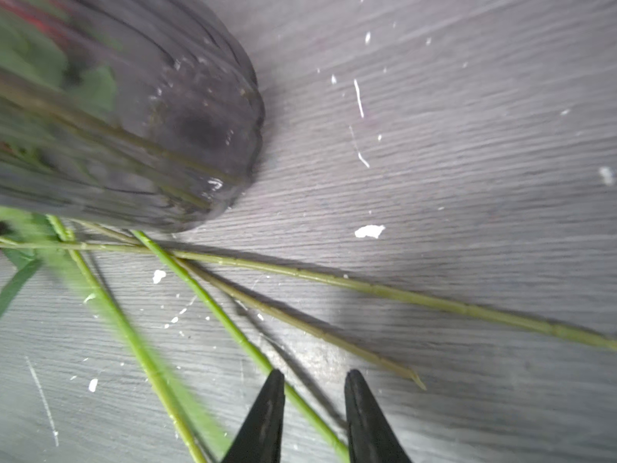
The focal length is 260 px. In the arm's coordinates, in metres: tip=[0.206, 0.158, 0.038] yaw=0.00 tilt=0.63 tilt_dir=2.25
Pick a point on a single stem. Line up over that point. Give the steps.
Single stem: pixel (219, 313)
Going straight down, the gripper lands at: (341, 349)
Error right in the picture ≈ -0.069 m
Error up in the picture ≈ 0.010 m
Picture right, in the arm's axes = (cos(yaw), sin(yaw)) = (cos(0.00), sin(0.00)) = (1.000, 0.000)
Picture up, in the arm's axes = (-sin(yaw), cos(yaw)) = (0.000, 1.000)
Move = error right × picture right + error up × picture up = -0.069 × (1.000, 0.000) + 0.010 × (0.000, 1.000) = (-0.069, 0.010) m
Target = tip + move = (0.206, 0.158) + (-0.069, 0.010) = (0.137, 0.168) m
Distance to move = √((-0.069)² + 0.010²) = 0.070 m
Already lined up (within 0.02 m)? 0.070 ≥ 0.02, so no
